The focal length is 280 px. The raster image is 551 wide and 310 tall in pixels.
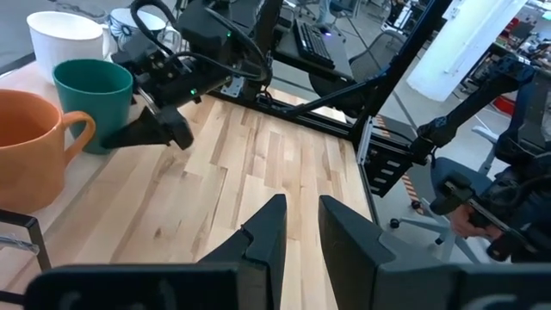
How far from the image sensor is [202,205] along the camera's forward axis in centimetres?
53.7

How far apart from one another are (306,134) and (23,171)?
69.1 cm

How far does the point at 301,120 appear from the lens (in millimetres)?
874

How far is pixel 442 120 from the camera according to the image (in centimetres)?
87.2

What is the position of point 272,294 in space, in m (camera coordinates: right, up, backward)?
(-0.001, -0.030, -0.061)

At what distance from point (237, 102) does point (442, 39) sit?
4061 mm

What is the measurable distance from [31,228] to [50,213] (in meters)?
0.038

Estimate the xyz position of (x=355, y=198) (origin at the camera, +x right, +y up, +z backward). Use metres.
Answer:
(0.196, -0.102, -0.705)

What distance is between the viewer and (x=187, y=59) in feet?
1.224

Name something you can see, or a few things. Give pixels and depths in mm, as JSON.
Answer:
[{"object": "white mug", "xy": [64, 39], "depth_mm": 375}, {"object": "orange mug", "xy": [31, 147], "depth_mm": 232}]

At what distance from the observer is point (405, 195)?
2.163 meters

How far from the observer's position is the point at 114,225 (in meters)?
0.451

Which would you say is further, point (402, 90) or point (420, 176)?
point (402, 90)

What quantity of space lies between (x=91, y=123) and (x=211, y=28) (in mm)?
173

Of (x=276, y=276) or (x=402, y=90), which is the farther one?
(x=402, y=90)

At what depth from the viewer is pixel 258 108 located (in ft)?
2.794

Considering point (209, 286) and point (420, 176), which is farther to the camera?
point (420, 176)

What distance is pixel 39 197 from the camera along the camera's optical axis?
0.272 m
